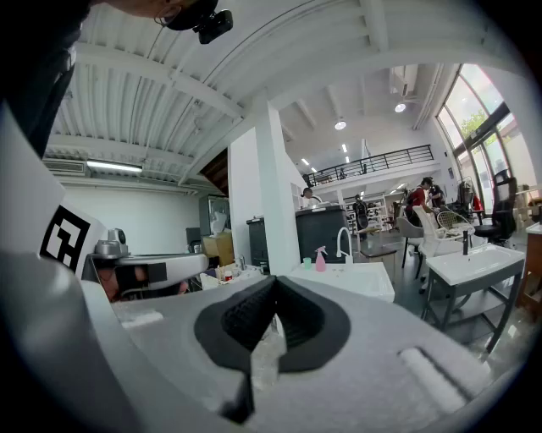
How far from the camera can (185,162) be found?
7.864 feet

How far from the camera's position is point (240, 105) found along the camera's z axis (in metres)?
1.480

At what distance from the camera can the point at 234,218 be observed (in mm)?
1837

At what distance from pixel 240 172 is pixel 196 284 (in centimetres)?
182.0

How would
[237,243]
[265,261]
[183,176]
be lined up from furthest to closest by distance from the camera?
[183,176] > [237,243] > [265,261]

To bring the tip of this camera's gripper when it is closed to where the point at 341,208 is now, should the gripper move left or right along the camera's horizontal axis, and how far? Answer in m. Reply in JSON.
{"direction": "right", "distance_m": 0.664}

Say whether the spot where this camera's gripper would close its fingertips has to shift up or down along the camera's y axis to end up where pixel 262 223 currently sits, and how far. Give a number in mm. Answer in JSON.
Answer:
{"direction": "down", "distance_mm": 72}

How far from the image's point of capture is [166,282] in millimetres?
98

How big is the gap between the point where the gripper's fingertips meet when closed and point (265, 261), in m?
1.605

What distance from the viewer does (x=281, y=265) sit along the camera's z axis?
43.19 inches

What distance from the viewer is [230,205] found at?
189.3cm

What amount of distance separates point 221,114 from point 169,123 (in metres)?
0.892

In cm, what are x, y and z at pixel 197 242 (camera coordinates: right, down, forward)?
(-231.8, 86.3, 352.2)

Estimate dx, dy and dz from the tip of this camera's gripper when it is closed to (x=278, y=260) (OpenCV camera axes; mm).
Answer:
(47, 371, 1009)

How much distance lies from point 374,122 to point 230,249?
25.355 ft

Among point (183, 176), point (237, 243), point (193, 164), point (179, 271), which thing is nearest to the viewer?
point (179, 271)

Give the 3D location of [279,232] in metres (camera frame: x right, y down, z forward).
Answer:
(0.046, 0.159, 1.115)

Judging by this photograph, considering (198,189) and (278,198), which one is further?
(198,189)

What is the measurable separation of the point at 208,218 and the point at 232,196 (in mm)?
965

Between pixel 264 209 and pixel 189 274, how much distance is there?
1087mm

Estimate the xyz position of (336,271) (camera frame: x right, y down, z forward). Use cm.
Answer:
(50.7, 46.1, 92.2)

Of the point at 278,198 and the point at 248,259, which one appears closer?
the point at 278,198

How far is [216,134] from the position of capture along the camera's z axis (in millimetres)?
1859

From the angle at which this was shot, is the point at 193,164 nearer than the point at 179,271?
No

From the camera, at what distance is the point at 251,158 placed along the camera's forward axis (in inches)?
88.21

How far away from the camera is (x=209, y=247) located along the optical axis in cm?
187.7

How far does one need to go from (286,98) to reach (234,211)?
5.435ft
